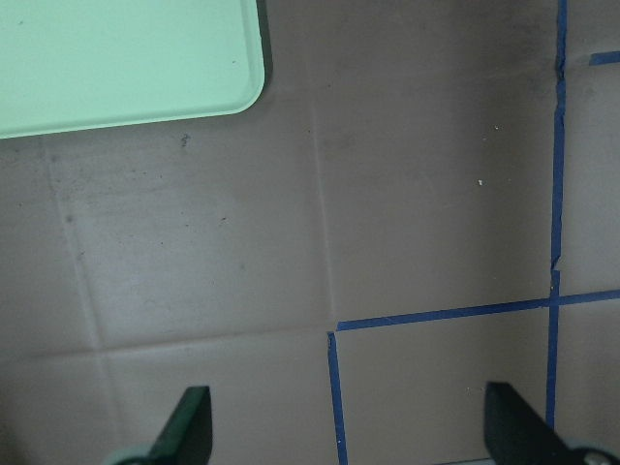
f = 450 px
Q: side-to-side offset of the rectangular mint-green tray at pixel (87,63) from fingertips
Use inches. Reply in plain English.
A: Roughly 8.3 inches left for the rectangular mint-green tray.
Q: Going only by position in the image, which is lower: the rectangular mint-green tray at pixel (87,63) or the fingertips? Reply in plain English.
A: The fingertips are lower in the image.
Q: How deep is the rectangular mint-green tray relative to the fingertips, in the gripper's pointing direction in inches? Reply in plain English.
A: 9.9 inches or so.
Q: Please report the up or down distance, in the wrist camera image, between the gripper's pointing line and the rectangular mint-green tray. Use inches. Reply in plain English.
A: Shift 7.2 inches up to line up.
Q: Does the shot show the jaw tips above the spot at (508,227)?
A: No.
